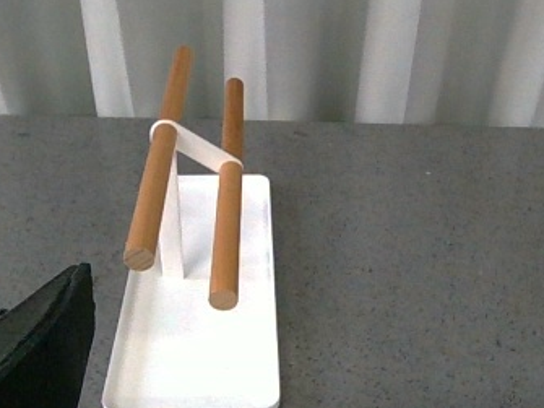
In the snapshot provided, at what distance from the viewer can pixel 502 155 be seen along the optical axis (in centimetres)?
65.9

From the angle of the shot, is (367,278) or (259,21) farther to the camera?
(259,21)

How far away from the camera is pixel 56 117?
2.311ft

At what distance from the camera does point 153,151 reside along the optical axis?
38.9cm

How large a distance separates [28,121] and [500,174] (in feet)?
1.616

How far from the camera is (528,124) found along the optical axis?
28.01 inches

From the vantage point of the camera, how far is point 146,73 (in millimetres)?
680

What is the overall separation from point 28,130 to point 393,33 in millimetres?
390

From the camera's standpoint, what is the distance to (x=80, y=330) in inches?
3.83

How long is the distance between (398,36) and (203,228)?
279 millimetres

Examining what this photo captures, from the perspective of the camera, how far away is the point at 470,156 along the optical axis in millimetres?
655

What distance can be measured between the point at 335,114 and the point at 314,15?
0.129 m

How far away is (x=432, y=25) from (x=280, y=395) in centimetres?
40.8

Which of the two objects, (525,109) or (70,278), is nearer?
(70,278)

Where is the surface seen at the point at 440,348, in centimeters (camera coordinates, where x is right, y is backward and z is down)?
(11.6, -44.8, 9.8)

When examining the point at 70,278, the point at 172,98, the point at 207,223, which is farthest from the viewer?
the point at 207,223

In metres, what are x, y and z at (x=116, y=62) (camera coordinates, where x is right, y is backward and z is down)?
(-0.160, -0.661, -0.145)

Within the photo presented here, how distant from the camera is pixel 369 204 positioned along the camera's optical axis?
0.584 m

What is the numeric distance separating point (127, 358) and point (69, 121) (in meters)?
0.346

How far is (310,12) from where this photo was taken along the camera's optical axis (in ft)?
2.120

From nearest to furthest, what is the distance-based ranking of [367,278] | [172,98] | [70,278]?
[70,278], [172,98], [367,278]

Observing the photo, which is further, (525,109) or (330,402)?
(525,109)

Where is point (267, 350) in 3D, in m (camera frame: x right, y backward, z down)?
(-0.003, -0.443, 0.097)
